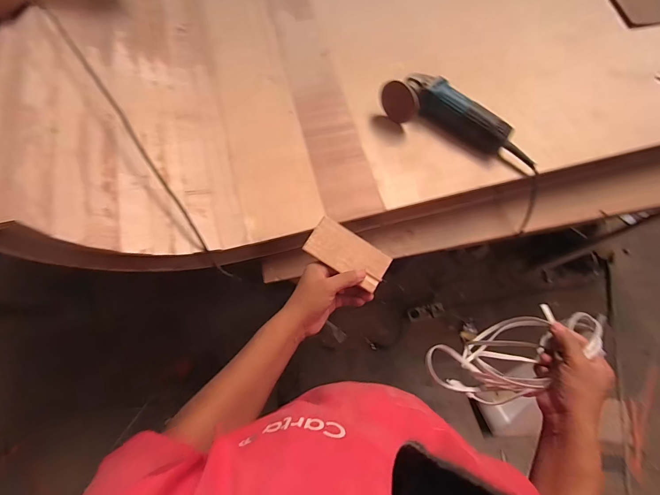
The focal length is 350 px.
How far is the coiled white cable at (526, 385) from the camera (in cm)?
56.8
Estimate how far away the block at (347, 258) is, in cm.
53.1
